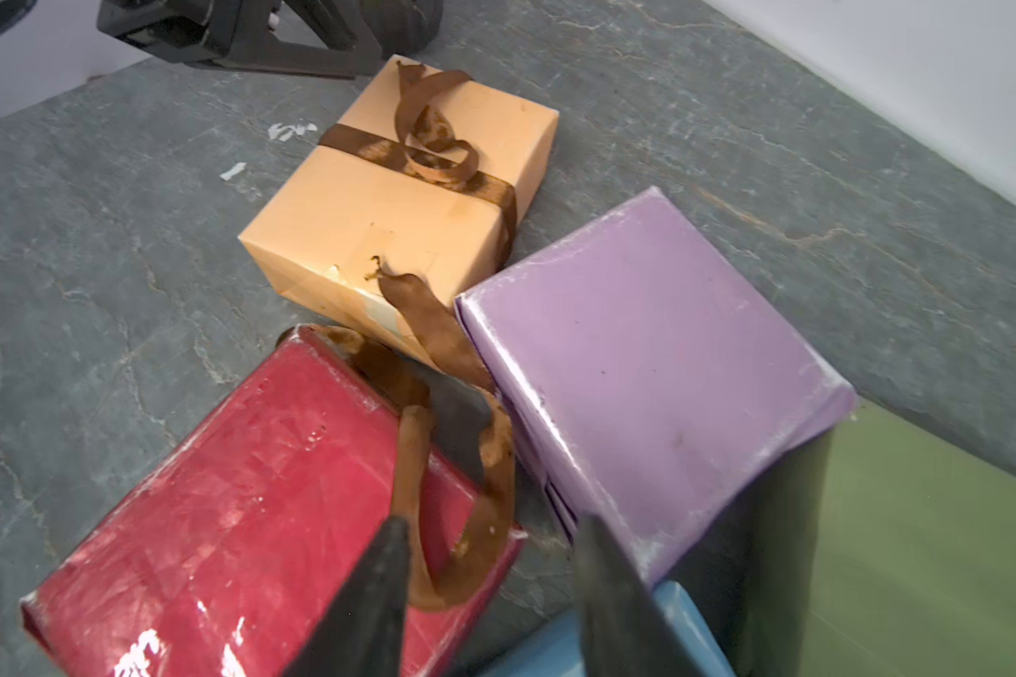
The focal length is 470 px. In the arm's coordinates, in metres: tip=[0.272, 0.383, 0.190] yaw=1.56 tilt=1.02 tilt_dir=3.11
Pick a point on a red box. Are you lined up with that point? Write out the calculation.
Red box: pixel (187, 598)
Where the gripper would land if lowered straight down: (482, 568)
Gap right in the image: about -0.109 m
Gap up in the image: about -0.009 m
Image right, in the arm's axes = (cos(yaw), sin(yaw)) = (cos(1.56), sin(1.56)) = (0.011, 1.000)
Image up, in the arm's axes = (-sin(yaw), cos(yaw)) = (-1.000, 0.011)
Move = gap right * image right + gap up * image up = -0.109 * (0.011, 1.000) + (-0.009) * (-1.000, 0.011) = (0.008, -0.109) m
New position = tip + move = (0.272, 0.383) + (0.008, -0.109) = (0.280, 0.274) m
Length of the move = sqrt(0.008^2 + (-0.109)^2) = 0.109 m
Lined up (within 0.02 m)? 0.109 >= 0.02, so no
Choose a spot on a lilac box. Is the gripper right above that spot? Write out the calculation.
Lilac box: pixel (663, 385)
Where the gripper would land if lowered straight down: (482, 568)
Gap right in the image: about 0.081 m
Gap up in the image: about 0.068 m
Image right, in the arm's axes = (cos(yaw), sin(yaw)) = (cos(1.56), sin(1.56)) = (0.011, 1.000)
Image up, in the arm's axes = (-sin(yaw), cos(yaw)) = (-1.000, 0.011)
Move = gap right * image right + gap up * image up = 0.081 * (0.011, 1.000) + 0.068 * (-1.000, 0.011) = (-0.067, 0.082) m
New position = tip + move = (0.272, 0.383) + (-0.067, 0.082) = (0.205, 0.465) m
Length of the move = sqrt((-0.067)^2 + 0.082^2) = 0.106 m
Lined up (within 0.02 m)? 0.106 >= 0.02, so no
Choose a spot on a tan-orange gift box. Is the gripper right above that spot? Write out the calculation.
Tan-orange gift box: pixel (351, 213)
Where the gripper would land if lowered straight down: (482, 568)
Gap right in the image: about -0.078 m
Gap up in the image: about 0.167 m
Image right, in the arm's axes = (cos(yaw), sin(yaw)) = (cos(1.56), sin(1.56)) = (0.011, 1.000)
Image up, in the arm's axes = (-sin(yaw), cos(yaw)) = (-1.000, 0.011)
Move = gap right * image right + gap up * image up = -0.078 * (0.011, 1.000) + 0.167 * (-1.000, 0.011) = (-0.168, -0.076) m
New position = tip + move = (0.272, 0.383) + (-0.168, -0.076) = (0.104, 0.307) m
Length of the move = sqrt((-0.168)^2 + (-0.076)^2) = 0.184 m
Lined up (within 0.02 m)? 0.184 >= 0.02, so no
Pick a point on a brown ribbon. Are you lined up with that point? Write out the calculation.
Brown ribbon: pixel (425, 163)
Where the gripper would land if lowered straight down: (482, 568)
Gap right in the image: about -0.037 m
Gap up in the image: about 0.199 m
Image right, in the arm's axes = (cos(yaw), sin(yaw)) = (cos(1.56), sin(1.56)) = (0.011, 1.000)
Image up, in the arm's axes = (-sin(yaw), cos(yaw)) = (-1.000, 0.011)
Move = gap right * image right + gap up * image up = -0.037 * (0.011, 1.000) + 0.199 * (-1.000, 0.011) = (-0.199, -0.035) m
New position = tip + move = (0.272, 0.383) + (-0.199, -0.035) = (0.073, 0.348) m
Length of the move = sqrt((-0.199)^2 + (-0.035)^2) = 0.202 m
Lined up (within 0.02 m)? 0.202 >= 0.02, so no
